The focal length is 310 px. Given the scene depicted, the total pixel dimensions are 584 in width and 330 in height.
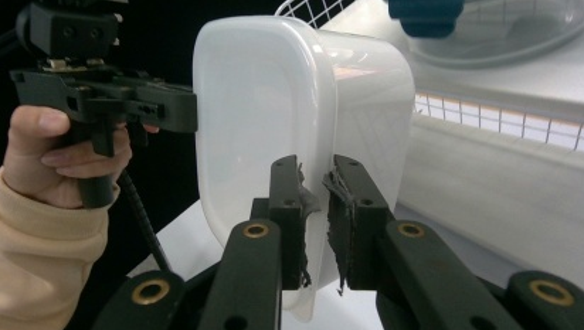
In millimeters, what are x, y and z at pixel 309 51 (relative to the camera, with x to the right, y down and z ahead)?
(6, -36, 97)

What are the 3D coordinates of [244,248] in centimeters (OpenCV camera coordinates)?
(-1.0, 1.7, 6.2)

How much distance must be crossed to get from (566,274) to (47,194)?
1.491 feet

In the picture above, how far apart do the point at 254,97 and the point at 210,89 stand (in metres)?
0.047

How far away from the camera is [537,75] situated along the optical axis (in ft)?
0.627

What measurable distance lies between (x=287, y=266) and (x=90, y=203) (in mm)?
250

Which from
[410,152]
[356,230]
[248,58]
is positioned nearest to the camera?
[356,230]

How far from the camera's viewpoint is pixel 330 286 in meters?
0.366

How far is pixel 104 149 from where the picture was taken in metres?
0.209

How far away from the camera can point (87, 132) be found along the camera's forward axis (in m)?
0.229

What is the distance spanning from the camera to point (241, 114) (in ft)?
0.517

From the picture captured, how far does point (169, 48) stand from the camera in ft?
3.406

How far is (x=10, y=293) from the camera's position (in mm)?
272

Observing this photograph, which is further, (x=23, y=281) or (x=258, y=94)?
(x=23, y=281)

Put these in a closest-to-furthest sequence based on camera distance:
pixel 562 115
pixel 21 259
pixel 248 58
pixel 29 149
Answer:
pixel 248 58
pixel 562 115
pixel 29 149
pixel 21 259

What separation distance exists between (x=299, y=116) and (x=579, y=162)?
0.383 meters

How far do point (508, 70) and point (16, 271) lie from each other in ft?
1.399

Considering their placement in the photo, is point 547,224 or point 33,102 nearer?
point 33,102

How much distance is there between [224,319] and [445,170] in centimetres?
40.7

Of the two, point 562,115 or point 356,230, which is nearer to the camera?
point 356,230

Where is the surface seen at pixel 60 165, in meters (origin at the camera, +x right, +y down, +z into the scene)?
(-0.173, 0.000, 0.227)

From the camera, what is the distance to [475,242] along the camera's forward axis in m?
0.331

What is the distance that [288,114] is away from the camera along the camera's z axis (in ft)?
0.373
